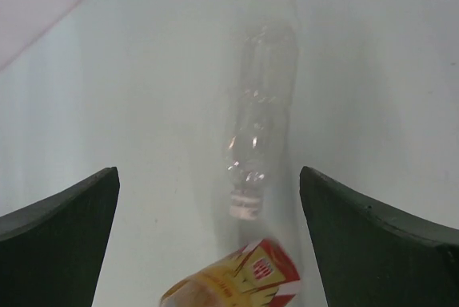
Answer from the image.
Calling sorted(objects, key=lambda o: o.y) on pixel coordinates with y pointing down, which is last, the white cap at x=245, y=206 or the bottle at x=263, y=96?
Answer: The white cap
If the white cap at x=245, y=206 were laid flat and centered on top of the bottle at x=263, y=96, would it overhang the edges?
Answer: No
